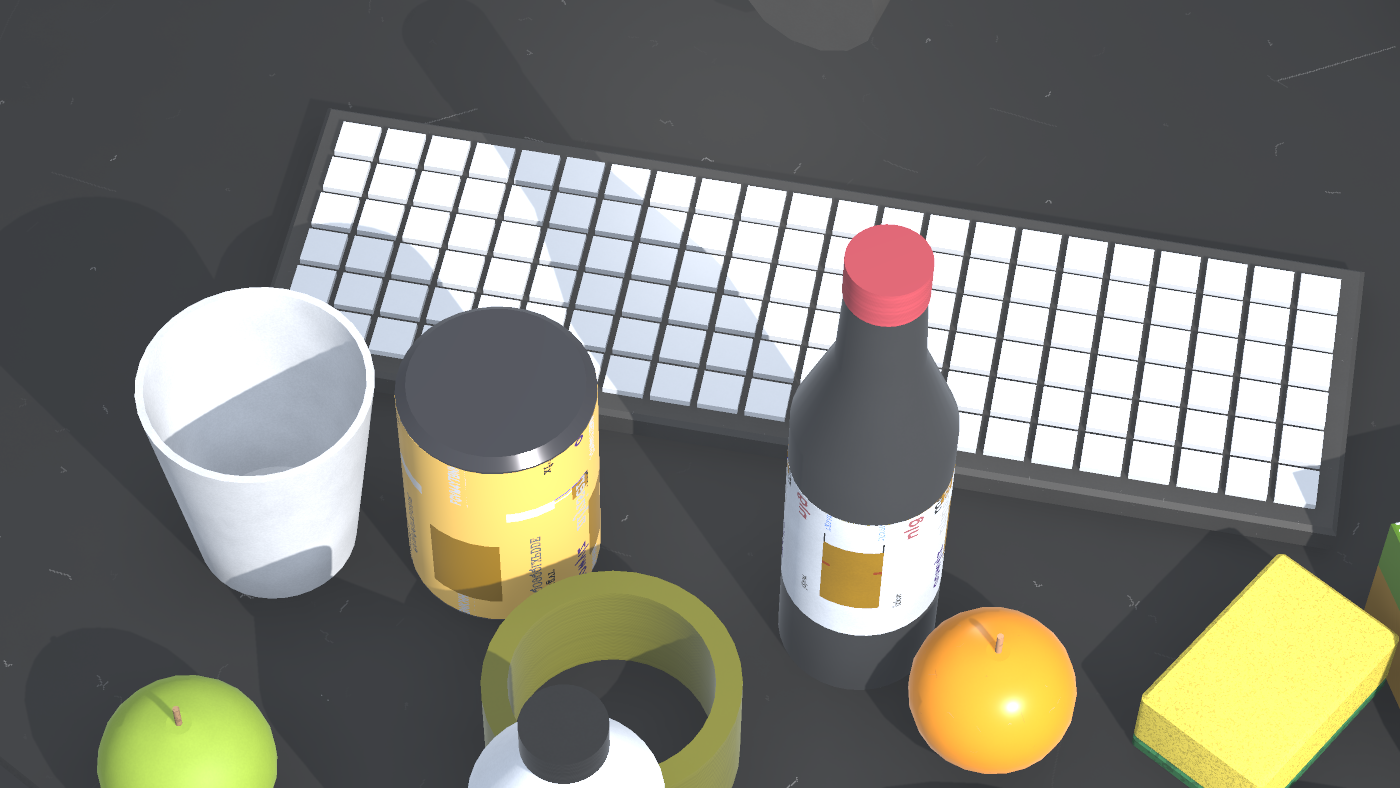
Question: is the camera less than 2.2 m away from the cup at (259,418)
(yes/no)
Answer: Yes.

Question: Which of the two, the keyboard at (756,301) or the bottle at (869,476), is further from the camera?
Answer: keyboard

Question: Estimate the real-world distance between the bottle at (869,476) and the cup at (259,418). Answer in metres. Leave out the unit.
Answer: 0.27

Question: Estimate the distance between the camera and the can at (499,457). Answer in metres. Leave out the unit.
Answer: 1.30

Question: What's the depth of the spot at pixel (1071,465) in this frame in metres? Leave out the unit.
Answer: 1.41

